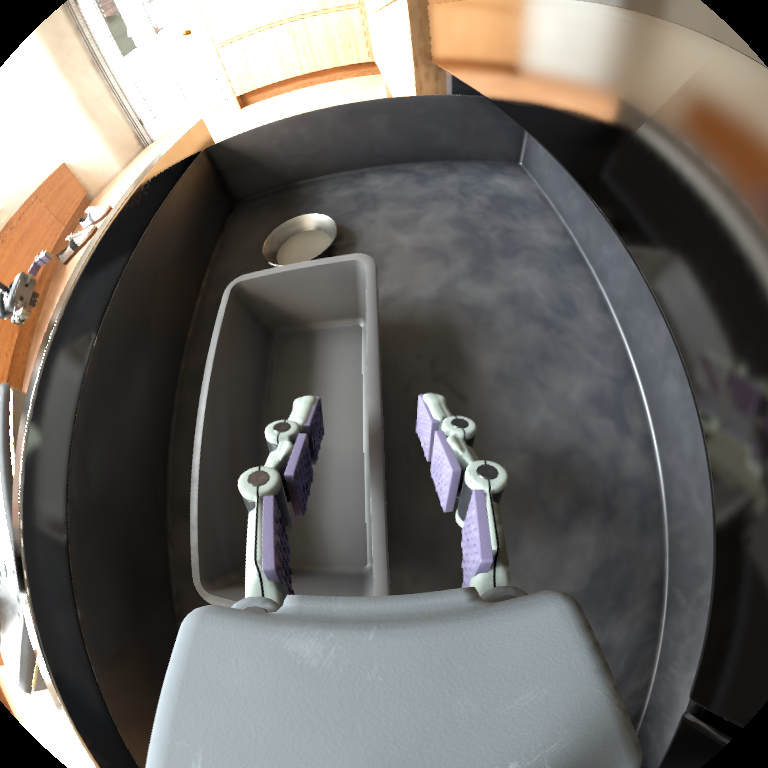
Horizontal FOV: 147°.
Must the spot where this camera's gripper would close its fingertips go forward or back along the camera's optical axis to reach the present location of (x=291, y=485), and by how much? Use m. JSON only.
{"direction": "back", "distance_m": 0.043}

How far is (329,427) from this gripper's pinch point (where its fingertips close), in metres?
0.107

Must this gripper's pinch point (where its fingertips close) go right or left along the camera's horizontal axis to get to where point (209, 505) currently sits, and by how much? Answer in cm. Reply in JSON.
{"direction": "left", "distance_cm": 11.1}

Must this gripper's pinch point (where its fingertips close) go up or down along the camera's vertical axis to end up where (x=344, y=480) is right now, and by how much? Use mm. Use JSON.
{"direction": "down", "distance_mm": 51}

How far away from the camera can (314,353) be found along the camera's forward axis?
10.36 inches

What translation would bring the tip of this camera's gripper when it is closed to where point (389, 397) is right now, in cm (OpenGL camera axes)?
(1.1, 1.2, -10.4)

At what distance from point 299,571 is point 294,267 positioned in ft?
0.773

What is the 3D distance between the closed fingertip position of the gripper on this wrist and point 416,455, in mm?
96

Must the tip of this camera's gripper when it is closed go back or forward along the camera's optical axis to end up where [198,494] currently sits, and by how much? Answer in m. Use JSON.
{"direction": "forward", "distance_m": 0.021}

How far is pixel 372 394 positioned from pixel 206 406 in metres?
0.117

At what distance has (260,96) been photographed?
108.9 centimetres

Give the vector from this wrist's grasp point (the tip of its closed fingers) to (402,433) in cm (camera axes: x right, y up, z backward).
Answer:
(2.0, -1.6, -9.3)

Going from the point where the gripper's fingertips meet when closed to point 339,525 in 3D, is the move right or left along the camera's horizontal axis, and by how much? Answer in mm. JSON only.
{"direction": "left", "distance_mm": 28}

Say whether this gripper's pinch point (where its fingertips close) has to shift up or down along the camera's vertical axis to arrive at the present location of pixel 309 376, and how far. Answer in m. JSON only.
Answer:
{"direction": "up", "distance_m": 0.029}

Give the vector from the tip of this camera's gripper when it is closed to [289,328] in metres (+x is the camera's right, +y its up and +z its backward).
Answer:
(-0.084, 0.076, -0.136)

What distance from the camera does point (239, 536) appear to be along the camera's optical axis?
0.186 meters

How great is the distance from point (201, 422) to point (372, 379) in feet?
0.396

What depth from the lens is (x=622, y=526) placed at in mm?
176

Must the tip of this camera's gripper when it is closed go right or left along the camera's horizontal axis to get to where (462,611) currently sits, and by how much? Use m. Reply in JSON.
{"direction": "right", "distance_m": 0.020}

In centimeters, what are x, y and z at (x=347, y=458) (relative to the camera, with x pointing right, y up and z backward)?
(-2.8, -5.8, -22.6)
